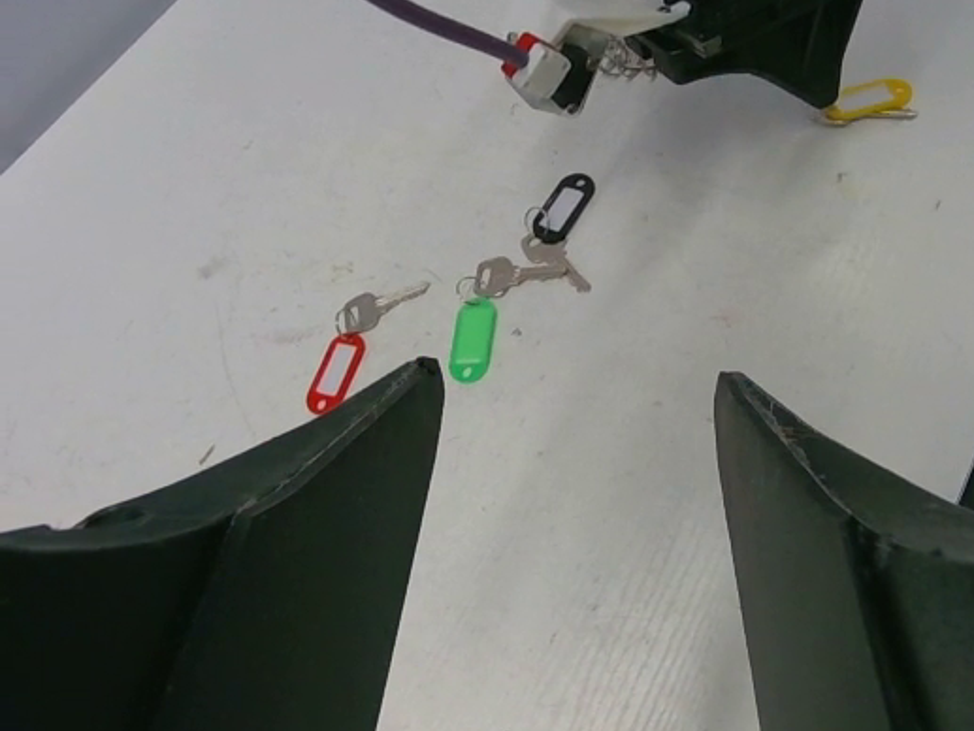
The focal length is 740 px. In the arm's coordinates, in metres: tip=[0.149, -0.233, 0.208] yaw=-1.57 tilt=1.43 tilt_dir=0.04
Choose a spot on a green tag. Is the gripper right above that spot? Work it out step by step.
Green tag: pixel (479, 313)
Spot straight below the gripper: (698, 572)
Error right in the picture ≈ -0.111 m
Error up in the picture ≈ 0.136 m
Picture right, in the arm's axes = (cos(yaw), sin(yaw)) = (cos(-1.57), sin(-1.57)) = (0.001, -1.000)
Picture up, in the arm's axes = (-sin(yaw), cos(yaw)) = (1.000, 0.001)
Move = error right * picture right + error up * picture up = -0.111 * (0.001, -1.000) + 0.136 * (1.000, 0.001) = (0.136, 0.111) m
Target = tip + move = (0.149, -0.233) + (0.136, 0.111) = (0.285, -0.122) m
Length of the move = sqrt(0.136^2 + 0.111^2) = 0.176 m
Lined up (within 0.02 m)? 0.176 >= 0.02, so no
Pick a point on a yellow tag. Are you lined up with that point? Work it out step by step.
Yellow tag: pixel (876, 97)
Spot straight below the gripper: (698, 572)
Error right in the picture ≈ 0.112 m
Error up in the picture ≈ 0.246 m
Picture right, in the arm's axes = (cos(yaw), sin(yaw)) = (cos(-1.57), sin(-1.57)) = (0.001, -1.000)
Picture up, in the arm's axes = (-sin(yaw), cos(yaw)) = (1.000, 0.001)
Move = error right * picture right + error up * picture up = 0.112 * (0.001, -1.000) + 0.246 * (1.000, 0.001) = (0.246, -0.112) m
Target = tip + move = (0.149, -0.233) + (0.246, -0.112) = (0.395, -0.345) m
Length of the move = sqrt(0.246^2 + (-0.112)^2) = 0.270 m
Lined up (within 0.02 m)? 0.270 >= 0.02, so no
